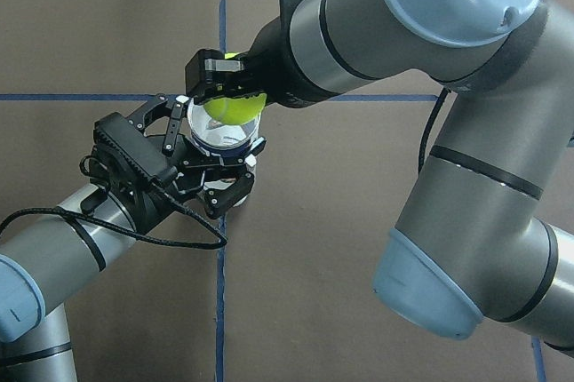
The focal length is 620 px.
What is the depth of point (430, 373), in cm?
76.5
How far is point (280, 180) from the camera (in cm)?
85.3
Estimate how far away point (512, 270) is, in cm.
38.7
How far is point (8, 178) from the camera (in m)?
0.854
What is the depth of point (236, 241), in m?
0.823
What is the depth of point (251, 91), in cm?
52.4
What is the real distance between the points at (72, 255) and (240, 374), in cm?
31.0
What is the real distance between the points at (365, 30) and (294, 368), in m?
0.512
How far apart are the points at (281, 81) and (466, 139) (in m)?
0.144
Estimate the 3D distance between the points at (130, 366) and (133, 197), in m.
0.300
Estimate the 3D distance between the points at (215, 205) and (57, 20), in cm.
48.4
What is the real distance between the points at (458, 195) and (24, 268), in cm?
35.8
